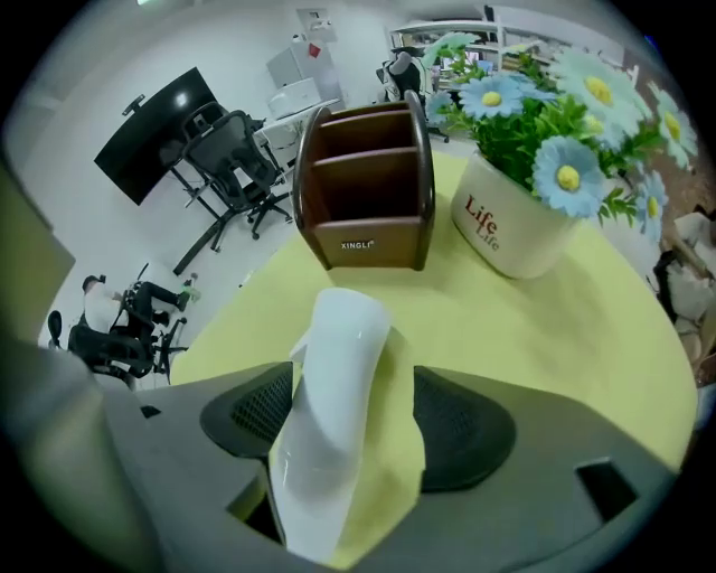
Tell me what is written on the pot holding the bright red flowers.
The flowers are blue and pale green, not red; the pot says "Life".
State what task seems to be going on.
The gripper seems to be picking up or placing a white object on the table.
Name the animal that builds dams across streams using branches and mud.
The beaver
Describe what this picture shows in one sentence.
A gripper holds a smooth white object over a yellow table with a brown organizer and a pot of flowers, in a room with office chairs and a large dark screen.
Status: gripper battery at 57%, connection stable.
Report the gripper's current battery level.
The gripper's battery is at 57%.
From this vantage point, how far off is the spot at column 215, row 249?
Around 165 centimetres.
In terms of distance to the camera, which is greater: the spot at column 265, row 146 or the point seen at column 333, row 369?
The spot at column 265, row 146, by depth.
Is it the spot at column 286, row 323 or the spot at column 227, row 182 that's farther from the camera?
I'd go with the spot at column 227, row 182.
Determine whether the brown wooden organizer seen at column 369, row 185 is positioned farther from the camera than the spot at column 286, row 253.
no
